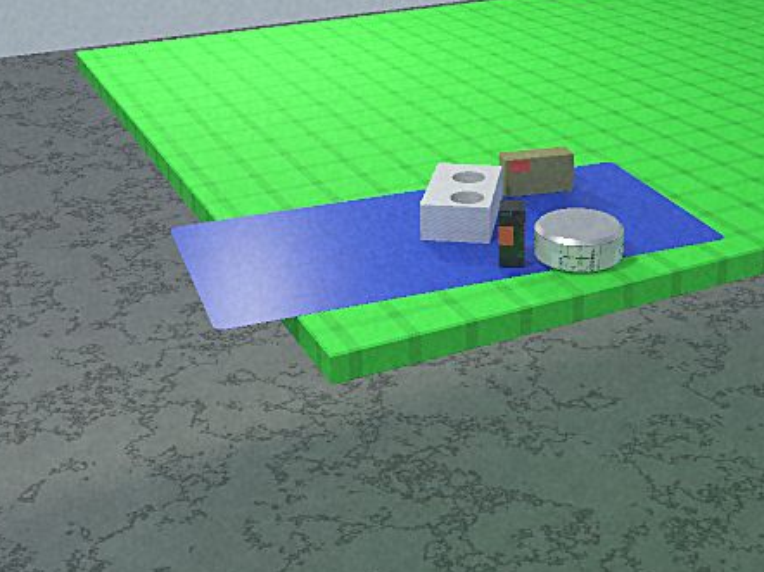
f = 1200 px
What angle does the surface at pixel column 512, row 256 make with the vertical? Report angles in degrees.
0 degrees.
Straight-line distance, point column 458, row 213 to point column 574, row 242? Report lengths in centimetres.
13.1 centimetres.
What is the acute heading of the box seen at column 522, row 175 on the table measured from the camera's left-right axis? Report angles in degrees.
12 degrees.
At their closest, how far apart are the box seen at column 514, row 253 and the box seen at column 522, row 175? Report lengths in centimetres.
15.1 centimetres.
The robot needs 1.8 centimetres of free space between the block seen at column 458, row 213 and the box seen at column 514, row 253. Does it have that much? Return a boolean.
True
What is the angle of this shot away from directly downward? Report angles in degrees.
64 degrees.
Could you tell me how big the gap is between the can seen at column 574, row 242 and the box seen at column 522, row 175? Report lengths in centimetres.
12.0 centimetres.
